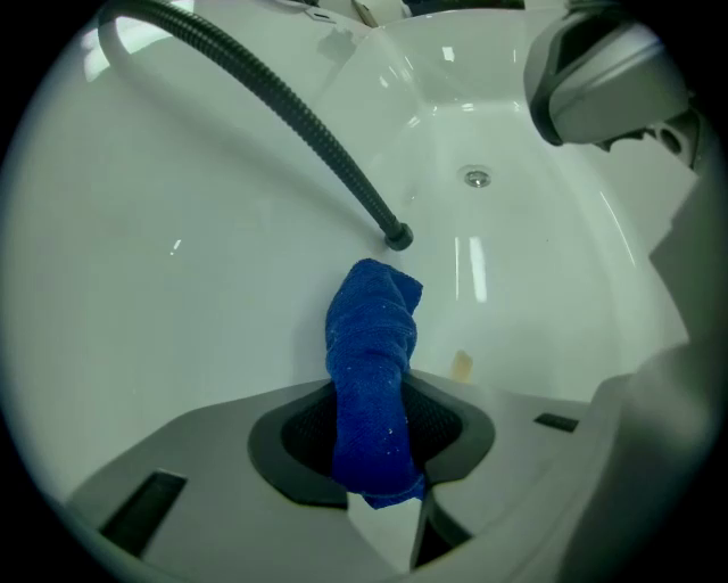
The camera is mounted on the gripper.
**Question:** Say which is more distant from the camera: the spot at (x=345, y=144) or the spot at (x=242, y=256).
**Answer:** The spot at (x=345, y=144) sits farther back.

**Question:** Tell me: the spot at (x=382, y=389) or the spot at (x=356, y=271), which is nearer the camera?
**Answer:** That would be the spot at (x=382, y=389).

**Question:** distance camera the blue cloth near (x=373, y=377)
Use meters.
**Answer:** Roughly 0.076 m from the viewpoint.

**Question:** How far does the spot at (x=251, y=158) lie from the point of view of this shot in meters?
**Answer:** Depth: 0.067 m.

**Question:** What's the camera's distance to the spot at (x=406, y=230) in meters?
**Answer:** I'd say 0.145 m.

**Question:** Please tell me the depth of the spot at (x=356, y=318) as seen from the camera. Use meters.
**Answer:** The depth is 0.092 m.

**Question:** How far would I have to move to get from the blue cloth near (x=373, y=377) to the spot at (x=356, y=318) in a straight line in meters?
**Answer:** Looks like 0.032 m.

